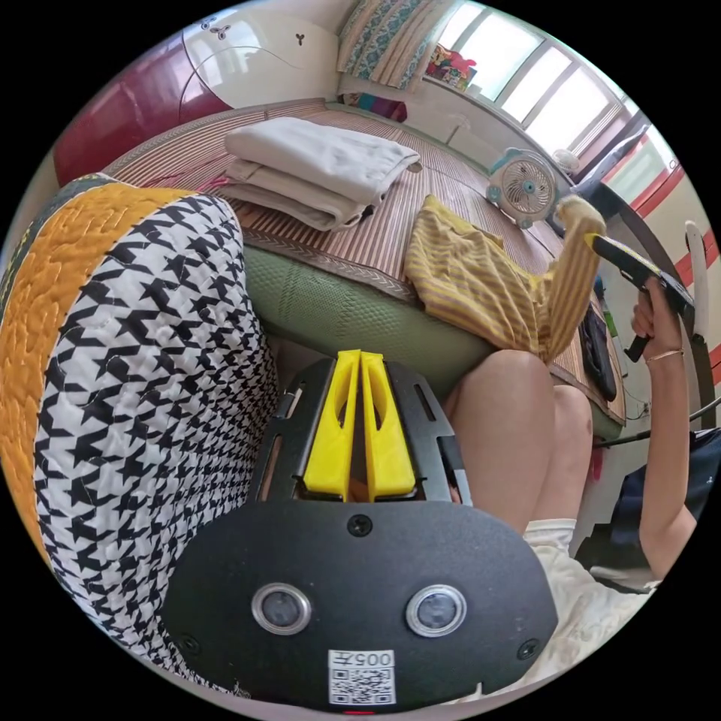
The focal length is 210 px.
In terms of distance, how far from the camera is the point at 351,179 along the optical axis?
0.228 m

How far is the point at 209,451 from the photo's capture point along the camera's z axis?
22.8 centimetres

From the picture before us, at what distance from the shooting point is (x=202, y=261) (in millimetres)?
136

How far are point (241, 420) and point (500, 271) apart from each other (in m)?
0.570

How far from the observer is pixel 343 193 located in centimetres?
24.0

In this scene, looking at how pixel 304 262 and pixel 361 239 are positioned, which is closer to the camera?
pixel 304 262

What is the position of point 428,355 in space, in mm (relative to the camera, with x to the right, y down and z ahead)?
(105, -16, 333)

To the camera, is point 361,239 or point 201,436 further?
point 361,239

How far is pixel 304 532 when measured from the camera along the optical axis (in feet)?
0.145

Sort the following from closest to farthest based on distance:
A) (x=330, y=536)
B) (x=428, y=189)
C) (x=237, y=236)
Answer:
(x=330, y=536) < (x=237, y=236) < (x=428, y=189)

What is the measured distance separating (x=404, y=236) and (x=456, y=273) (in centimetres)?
12.3

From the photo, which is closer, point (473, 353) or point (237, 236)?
point (237, 236)

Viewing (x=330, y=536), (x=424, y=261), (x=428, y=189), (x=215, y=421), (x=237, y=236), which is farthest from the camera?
(x=428, y=189)

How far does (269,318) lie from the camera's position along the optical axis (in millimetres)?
293

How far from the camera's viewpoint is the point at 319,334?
311mm

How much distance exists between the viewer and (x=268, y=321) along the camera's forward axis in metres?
0.303

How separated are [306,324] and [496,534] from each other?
0.304m

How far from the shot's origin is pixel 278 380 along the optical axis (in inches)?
21.38

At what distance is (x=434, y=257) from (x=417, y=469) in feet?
1.178

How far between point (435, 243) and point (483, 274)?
0.346 feet

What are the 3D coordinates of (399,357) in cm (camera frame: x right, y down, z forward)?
(5.7, -1.3, 33.0)

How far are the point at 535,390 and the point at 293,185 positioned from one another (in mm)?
432

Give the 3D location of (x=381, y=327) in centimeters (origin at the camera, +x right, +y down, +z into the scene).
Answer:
(2.6, -5.6, 31.1)
